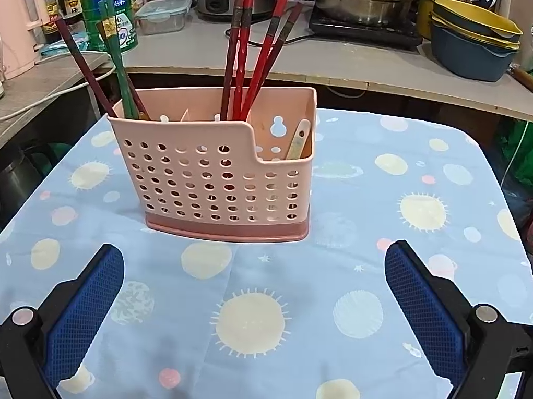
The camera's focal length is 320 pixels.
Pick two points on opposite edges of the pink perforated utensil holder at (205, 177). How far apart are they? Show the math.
True size ≈ 15.9 cm
Edge pixels: (212, 87), (212, 239)
Size in pixels = 239 − 87 = 152 px
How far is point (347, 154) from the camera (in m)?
0.445
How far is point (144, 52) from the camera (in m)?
0.706
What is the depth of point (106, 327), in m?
0.256
